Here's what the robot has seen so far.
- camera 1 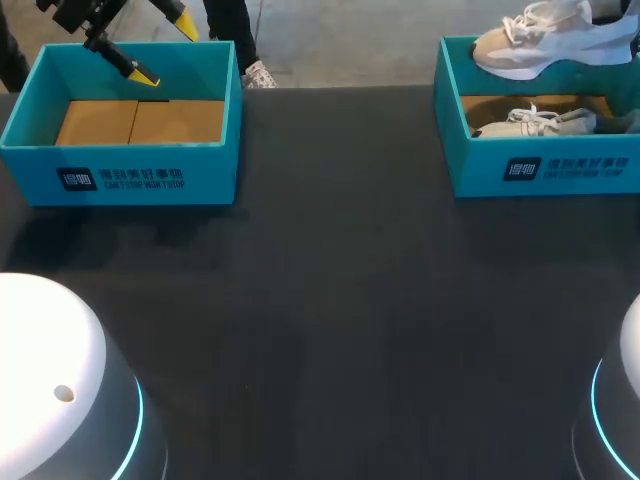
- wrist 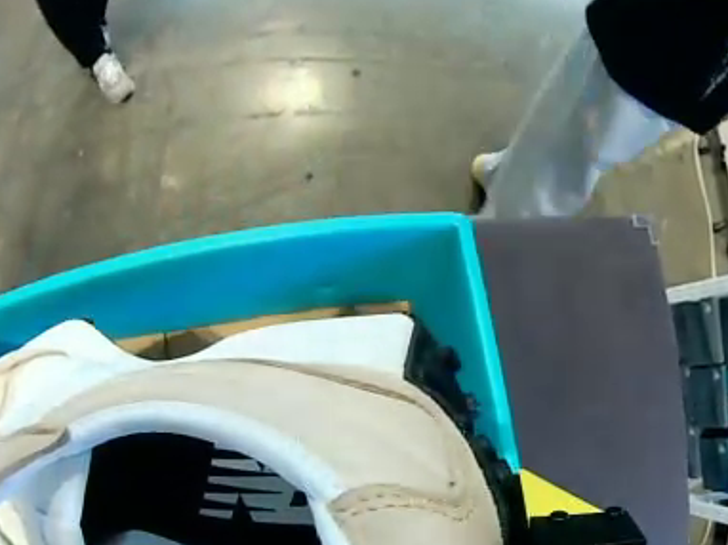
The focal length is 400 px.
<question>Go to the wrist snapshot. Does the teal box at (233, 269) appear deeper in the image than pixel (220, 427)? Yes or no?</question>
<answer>yes</answer>
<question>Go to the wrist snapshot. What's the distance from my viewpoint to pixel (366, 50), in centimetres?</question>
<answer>135.8 cm</answer>
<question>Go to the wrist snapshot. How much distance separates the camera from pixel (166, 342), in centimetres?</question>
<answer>30.4 cm</answer>
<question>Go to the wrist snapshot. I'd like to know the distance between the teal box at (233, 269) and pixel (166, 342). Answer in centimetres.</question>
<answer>13.8 cm</answer>
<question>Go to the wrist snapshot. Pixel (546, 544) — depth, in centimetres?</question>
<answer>6.5 cm</answer>
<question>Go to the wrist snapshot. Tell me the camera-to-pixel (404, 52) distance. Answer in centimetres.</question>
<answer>138.0 cm</answer>
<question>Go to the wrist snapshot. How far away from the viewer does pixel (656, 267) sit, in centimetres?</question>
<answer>38.7 cm</answer>
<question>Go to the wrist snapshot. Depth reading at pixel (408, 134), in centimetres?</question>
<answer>128.6 cm</answer>
